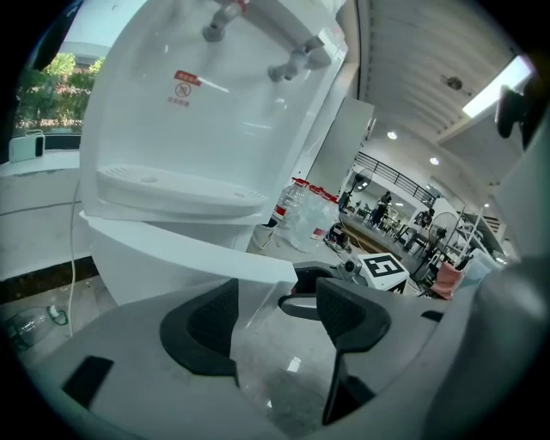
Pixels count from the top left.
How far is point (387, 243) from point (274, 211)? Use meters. 2.553 m
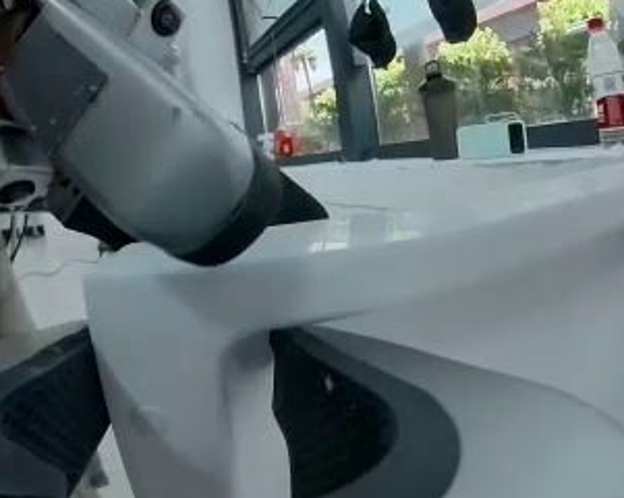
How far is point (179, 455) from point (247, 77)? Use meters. 1.990 m
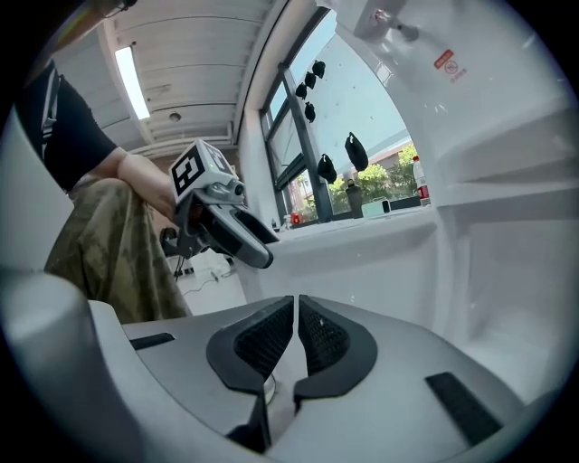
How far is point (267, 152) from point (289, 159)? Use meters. 0.687 m
